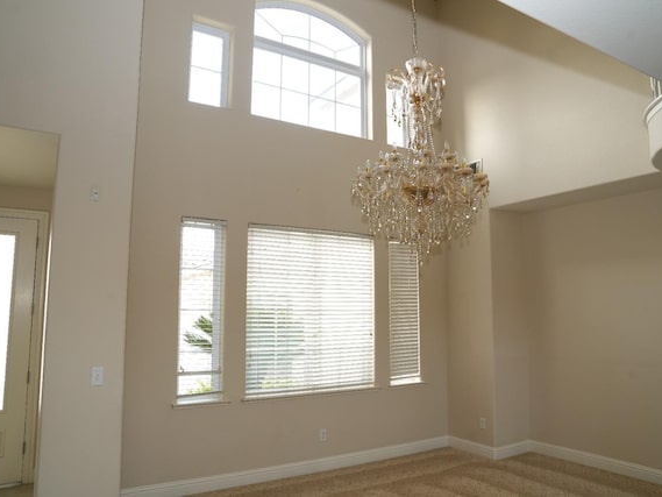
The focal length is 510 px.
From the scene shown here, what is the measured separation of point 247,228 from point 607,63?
11.7 feet

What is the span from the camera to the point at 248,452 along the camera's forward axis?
14.9 ft

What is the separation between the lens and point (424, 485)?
4488mm

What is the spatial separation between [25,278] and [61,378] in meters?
1.76

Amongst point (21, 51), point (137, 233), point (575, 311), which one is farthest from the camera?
point (575, 311)

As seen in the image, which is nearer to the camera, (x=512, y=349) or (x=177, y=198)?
(x=177, y=198)

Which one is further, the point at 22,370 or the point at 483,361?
the point at 483,361

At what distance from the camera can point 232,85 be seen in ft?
15.9

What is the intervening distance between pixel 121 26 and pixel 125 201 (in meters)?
1.33

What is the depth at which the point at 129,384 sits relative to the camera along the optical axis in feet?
13.5

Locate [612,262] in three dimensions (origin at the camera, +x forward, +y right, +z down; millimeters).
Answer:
(4957, 2792, 138)

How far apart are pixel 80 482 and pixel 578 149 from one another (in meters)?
4.83

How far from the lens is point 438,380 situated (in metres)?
5.80

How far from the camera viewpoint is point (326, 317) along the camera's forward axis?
5123 mm

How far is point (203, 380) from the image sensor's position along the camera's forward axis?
176 inches

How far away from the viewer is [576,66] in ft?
15.5

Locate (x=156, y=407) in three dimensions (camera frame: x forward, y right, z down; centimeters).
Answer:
(420, -144, 131)

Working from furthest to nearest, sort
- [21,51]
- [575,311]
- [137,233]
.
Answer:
[575,311]
[137,233]
[21,51]

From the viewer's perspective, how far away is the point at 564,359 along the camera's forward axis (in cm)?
532

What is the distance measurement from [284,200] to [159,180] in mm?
1170

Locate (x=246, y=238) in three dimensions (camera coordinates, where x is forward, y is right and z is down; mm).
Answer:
(4692, -784, -97)

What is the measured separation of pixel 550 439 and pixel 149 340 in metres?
4.23

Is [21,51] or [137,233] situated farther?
[137,233]
